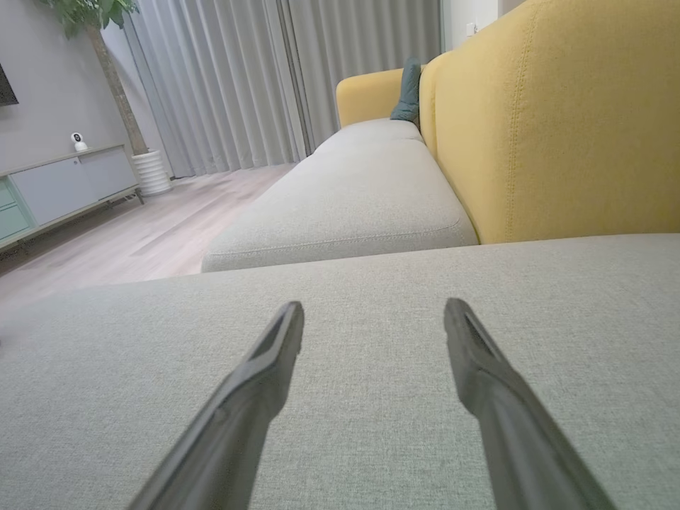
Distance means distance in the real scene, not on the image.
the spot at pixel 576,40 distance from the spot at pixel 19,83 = 11.2 ft
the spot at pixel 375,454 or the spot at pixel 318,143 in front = the spot at pixel 375,454
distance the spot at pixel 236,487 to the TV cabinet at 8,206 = 9.0 ft
